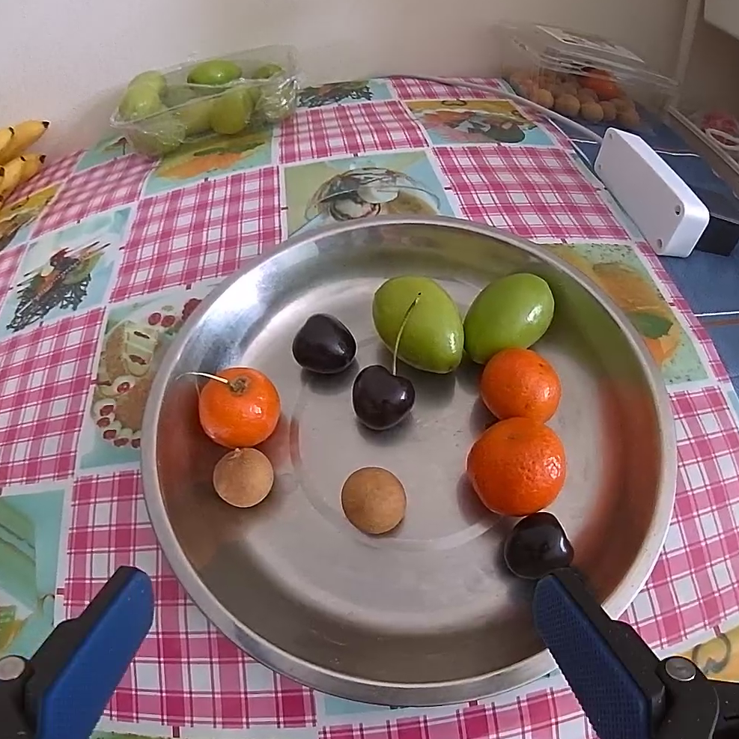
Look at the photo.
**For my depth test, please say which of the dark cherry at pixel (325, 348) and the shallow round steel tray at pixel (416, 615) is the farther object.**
dark cherry

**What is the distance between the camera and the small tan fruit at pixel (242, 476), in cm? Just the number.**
19.1

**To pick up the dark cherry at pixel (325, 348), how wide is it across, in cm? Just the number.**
2.9

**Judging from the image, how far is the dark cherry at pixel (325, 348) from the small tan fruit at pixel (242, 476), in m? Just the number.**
0.073

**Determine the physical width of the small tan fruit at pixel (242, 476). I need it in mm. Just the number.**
27

